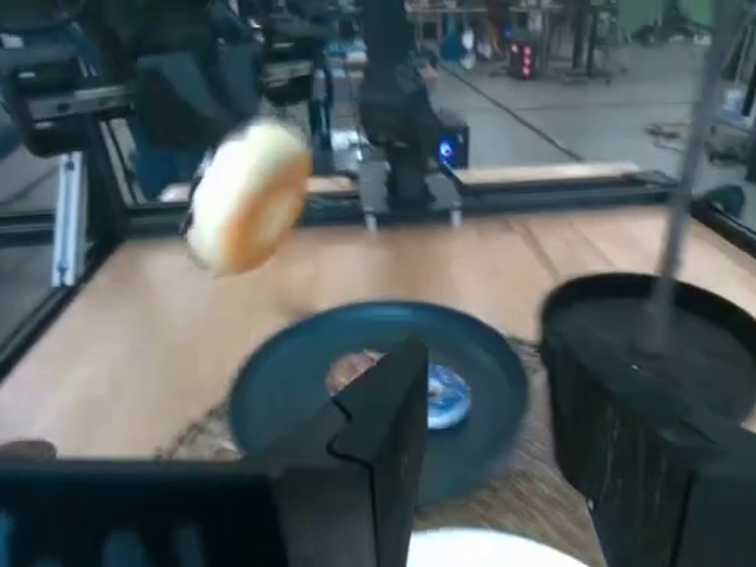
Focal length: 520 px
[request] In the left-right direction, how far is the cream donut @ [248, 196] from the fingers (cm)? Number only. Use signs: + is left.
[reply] 9.6
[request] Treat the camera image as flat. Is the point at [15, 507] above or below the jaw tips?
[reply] below
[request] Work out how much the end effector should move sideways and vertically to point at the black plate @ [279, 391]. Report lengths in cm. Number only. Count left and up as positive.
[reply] (11.8, -13.5)
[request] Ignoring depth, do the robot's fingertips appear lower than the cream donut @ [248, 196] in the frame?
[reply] yes
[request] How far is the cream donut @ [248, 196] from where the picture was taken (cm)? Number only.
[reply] 22.8
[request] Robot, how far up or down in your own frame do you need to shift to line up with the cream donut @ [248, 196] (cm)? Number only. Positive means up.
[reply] 1.1
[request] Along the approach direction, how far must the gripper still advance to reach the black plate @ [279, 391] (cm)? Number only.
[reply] 20.2
